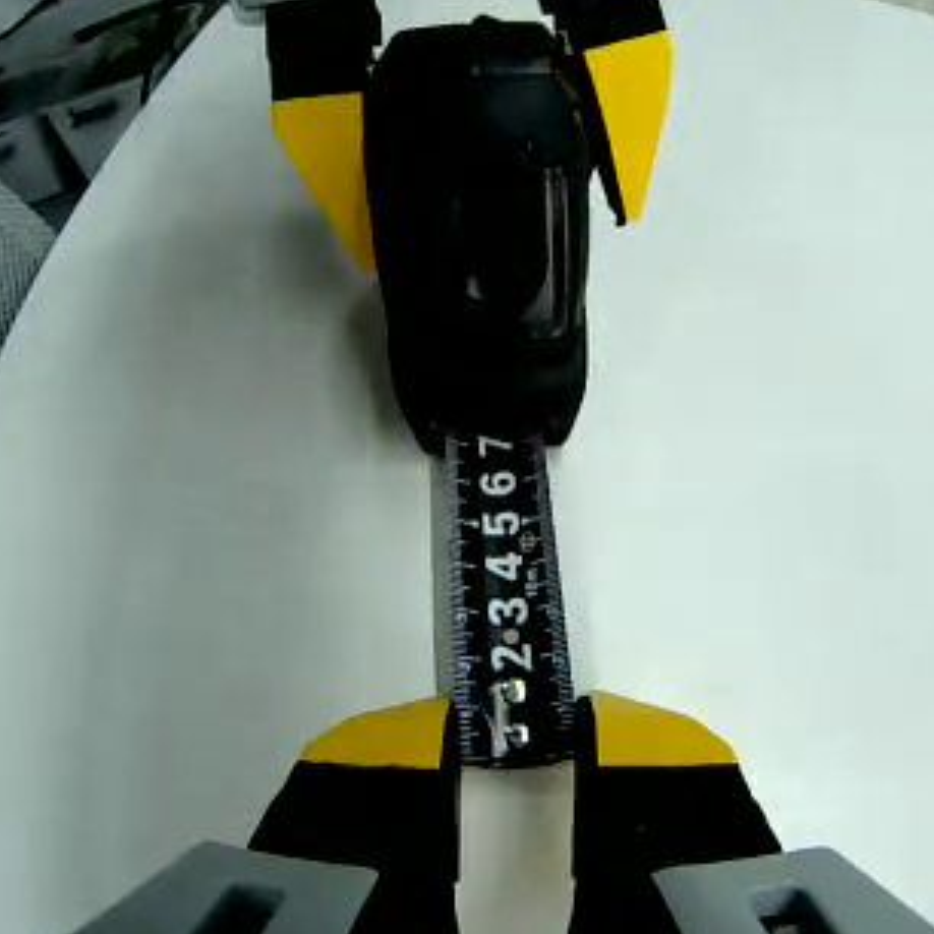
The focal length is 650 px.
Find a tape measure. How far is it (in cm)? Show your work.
Position in the image: (508, 624)
Opposite edges: (451, 604), (561, 599)
Span in the image = sqrt((561 - 451)^2 + (604 - 599)^2) = 110 px
Real span: about 2.3 cm
Distance = focal length * real span / span in the image = 650 * 2.3 / 110 = 13.6 cm
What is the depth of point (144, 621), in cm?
13.7
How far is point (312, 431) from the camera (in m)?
0.172
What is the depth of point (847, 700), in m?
0.124
